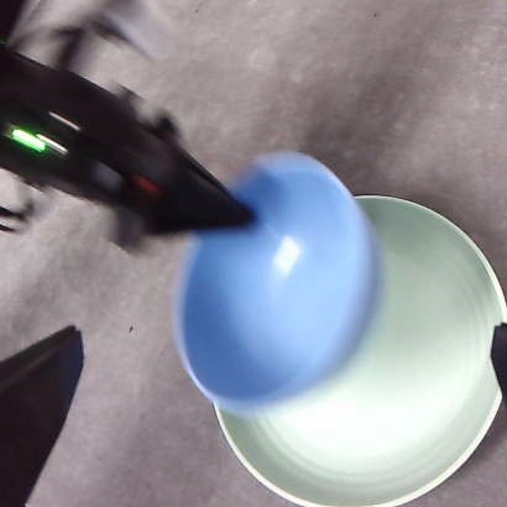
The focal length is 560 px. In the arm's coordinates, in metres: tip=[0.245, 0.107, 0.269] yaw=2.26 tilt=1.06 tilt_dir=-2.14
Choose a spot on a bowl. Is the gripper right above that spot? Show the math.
Bowl: at (277, 277)
Going straight down, the gripper lands at: (499, 495)
Offset right in the picture ≈ -0.093 m
Offset up in the picture ≈ 0.113 m
Picture right, in the arm's axes = (cos(yaw), sin(yaw)) = (cos(2.26), sin(2.26)) = (-0.636, 0.772)
Picture up, in the arm's axes = (-sin(yaw), cos(yaw)) = (-0.772, -0.636)
Move = offset right × picture right + offset up × picture up = -0.093 × (-0.636, 0.772) + 0.113 × (-0.772, -0.636) = (-0.028, -0.144) m
Goal = tip + move = (0.245, 0.107) + (-0.028, -0.144) = (0.217, -0.037) m
Distance to move = √((-0.028)² + (-0.144)²) = 0.147 m
Lined up (within 0.02 m)? 0.147 ≥ 0.02, so no
